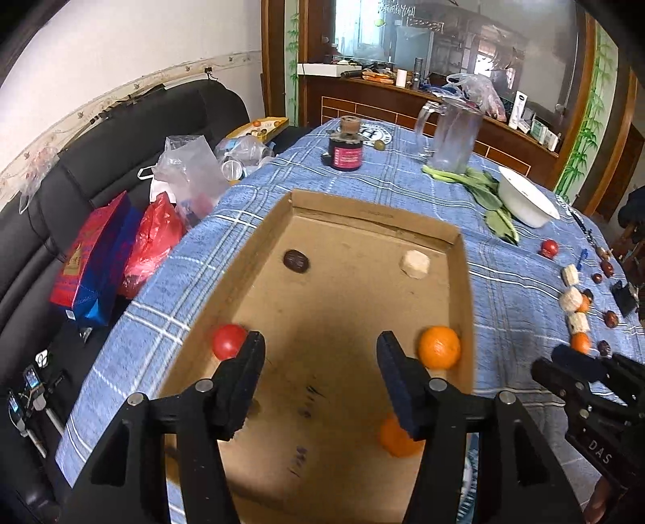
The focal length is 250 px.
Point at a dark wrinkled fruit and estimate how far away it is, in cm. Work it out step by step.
Position in the image: (294, 259)
Edges: (284, 255), (308, 267)
Apparent span = √((308 − 284)² + (267 − 255)²) = 27 px
Real span ≈ 2.6 cm
Depth = focal length × real span ÷ apparent span = 250 × 2.6 ÷ 27 = 24.1 cm
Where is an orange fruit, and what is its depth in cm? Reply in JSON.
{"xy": [440, 346], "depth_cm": 16.7}
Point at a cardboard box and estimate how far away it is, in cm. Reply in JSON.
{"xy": [307, 459], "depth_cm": 13.7}
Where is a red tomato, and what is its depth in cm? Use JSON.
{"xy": [229, 337], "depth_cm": 17.1}
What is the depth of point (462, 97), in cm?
73.7
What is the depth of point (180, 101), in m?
0.75
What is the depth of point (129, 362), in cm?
16.0
